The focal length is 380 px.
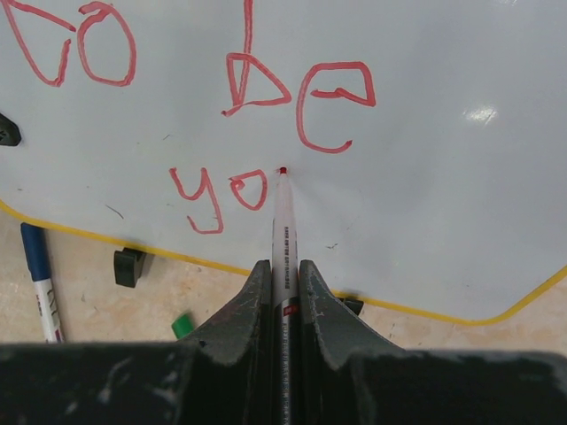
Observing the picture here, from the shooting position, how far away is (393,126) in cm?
16.6

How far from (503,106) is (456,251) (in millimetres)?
92

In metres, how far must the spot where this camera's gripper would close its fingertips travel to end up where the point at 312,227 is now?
0.072

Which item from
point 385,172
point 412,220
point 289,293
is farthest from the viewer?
point 412,220

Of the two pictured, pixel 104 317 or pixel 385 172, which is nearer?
pixel 385 172

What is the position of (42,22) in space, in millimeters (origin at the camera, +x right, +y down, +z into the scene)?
(-97, -76, 156)

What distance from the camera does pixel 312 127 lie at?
173mm

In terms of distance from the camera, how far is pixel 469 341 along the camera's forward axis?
29.5cm

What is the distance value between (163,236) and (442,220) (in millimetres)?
166

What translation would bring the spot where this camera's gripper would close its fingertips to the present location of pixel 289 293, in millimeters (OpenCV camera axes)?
(-1, 0, -46)

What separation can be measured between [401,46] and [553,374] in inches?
5.34

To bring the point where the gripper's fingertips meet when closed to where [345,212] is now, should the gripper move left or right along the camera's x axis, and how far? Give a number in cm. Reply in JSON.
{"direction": "right", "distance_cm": 3.2}

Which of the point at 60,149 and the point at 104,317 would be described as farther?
the point at 104,317

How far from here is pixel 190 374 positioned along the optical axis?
0.032 meters

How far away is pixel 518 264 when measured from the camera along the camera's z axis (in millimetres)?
218

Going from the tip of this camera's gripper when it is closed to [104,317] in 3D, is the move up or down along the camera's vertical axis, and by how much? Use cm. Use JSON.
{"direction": "down", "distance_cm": 5.3}

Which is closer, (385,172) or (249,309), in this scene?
(249,309)

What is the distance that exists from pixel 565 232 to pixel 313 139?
0.472ft

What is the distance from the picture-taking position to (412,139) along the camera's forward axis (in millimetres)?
169

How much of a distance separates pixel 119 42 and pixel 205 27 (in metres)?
0.038

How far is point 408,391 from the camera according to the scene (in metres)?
0.030

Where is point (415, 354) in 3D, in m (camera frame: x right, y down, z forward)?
(0.011, 0.012, 0.032)

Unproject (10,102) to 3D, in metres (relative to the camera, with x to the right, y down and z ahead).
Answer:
(-0.130, -0.053, 0.187)

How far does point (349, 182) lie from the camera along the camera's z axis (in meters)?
0.192

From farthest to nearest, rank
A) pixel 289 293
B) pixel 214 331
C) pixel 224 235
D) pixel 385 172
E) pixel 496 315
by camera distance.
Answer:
pixel 496 315
pixel 224 235
pixel 385 172
pixel 289 293
pixel 214 331

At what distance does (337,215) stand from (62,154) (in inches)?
5.89

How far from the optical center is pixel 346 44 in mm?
144
